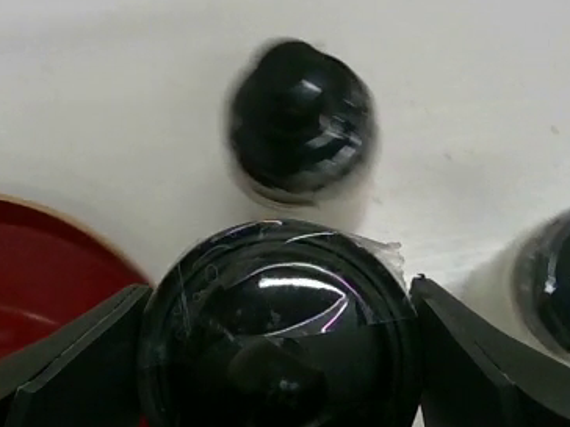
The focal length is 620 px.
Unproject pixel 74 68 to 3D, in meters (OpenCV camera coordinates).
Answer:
(-0.124, -0.086, 0.365)

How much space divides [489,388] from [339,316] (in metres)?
0.043

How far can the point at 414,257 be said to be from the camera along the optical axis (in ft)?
1.052

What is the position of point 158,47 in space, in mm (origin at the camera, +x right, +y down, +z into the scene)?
(-74, -98, 365)

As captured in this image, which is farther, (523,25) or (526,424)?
(523,25)

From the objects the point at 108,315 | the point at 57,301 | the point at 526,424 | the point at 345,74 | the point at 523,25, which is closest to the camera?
the point at 526,424

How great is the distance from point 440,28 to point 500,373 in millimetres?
304

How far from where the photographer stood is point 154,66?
1.187 ft

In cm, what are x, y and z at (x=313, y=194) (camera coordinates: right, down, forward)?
(1.1, -0.7, 23.3)

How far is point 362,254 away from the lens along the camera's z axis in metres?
0.137

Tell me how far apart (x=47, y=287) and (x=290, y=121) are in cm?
18.4

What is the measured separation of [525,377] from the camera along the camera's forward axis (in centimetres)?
8.4

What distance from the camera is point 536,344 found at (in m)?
0.220

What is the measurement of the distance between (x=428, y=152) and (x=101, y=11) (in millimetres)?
213

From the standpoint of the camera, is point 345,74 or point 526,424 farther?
point 345,74

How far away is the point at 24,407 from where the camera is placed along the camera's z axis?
3.17 inches

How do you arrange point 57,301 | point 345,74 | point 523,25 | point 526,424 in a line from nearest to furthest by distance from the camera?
1. point 526,424
2. point 345,74
3. point 57,301
4. point 523,25

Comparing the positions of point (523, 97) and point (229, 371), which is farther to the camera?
point (523, 97)

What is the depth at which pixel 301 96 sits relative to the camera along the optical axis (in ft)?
0.681

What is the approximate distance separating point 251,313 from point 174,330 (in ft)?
0.053

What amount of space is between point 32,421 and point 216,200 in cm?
25.7

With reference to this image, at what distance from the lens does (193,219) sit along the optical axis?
33.5cm

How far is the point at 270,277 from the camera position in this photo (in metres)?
0.128
